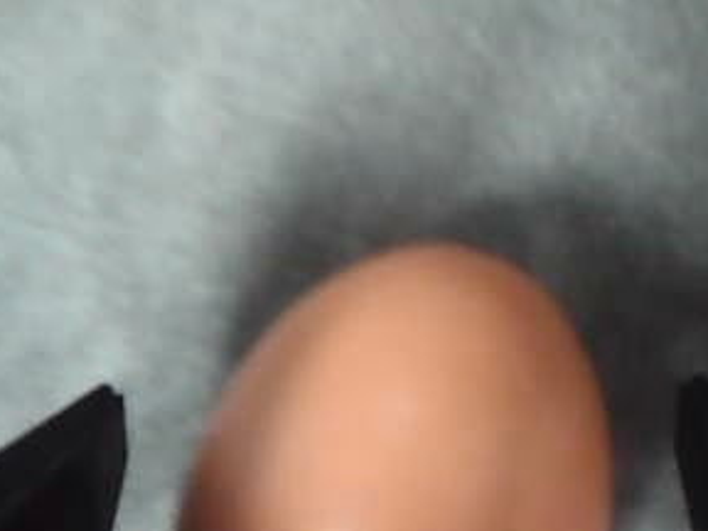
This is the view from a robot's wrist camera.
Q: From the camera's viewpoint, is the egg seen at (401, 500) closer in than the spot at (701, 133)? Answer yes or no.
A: yes
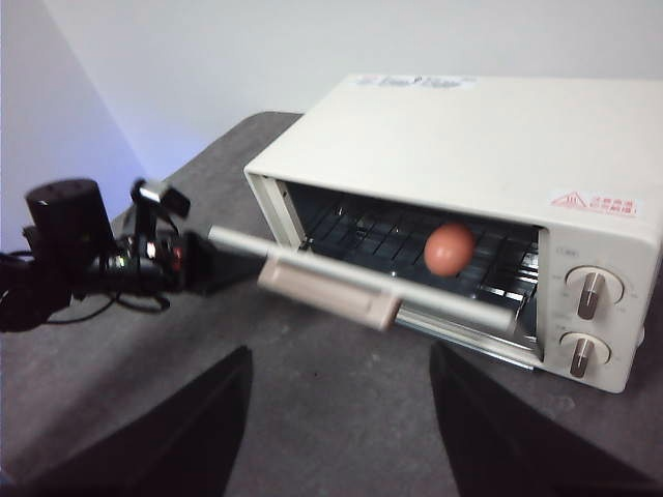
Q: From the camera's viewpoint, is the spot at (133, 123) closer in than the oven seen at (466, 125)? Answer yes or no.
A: no
